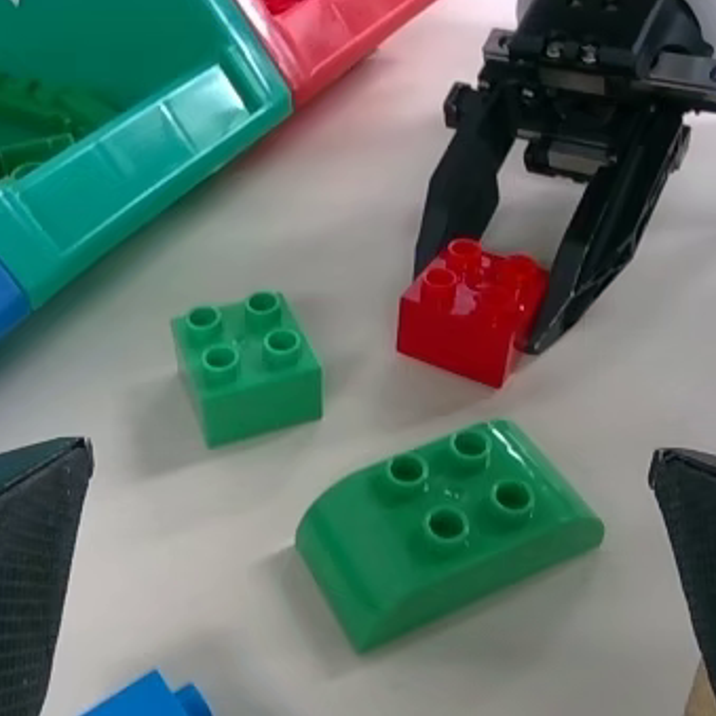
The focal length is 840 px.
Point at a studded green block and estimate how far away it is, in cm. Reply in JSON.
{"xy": [250, 364], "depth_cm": 20.7}
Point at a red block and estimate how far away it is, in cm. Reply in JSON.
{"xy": [469, 309], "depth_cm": 21.2}
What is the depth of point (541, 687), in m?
0.16
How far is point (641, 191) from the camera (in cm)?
22.9
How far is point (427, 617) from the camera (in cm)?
17.0
